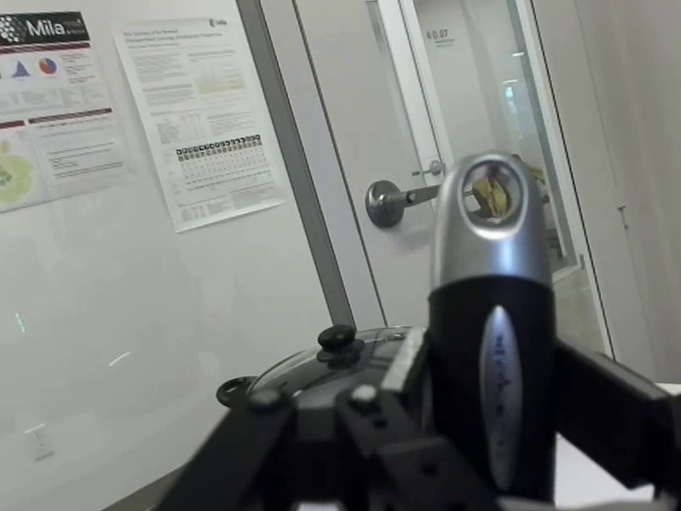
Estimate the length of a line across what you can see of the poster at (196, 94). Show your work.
Physical span ~ 54.6 cm
Endpoints: (174, 20), (233, 216)
Span in pixels = sqrt((233 - 174)**2 + (216 - 20)**2) = 205 px
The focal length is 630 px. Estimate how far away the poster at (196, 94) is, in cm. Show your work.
Distance from the camera = focal length * physical span / span in pixels = 630 * 54.6 / 205 = 167.8 cm
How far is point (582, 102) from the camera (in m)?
1.850
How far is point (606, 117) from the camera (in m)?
1.943
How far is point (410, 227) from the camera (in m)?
1.323
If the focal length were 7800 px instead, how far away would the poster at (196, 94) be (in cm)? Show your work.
Distance from the camera = focal length * physical span / span in pixels = 7800 * 54.6 / 205 = 2077.5 cm
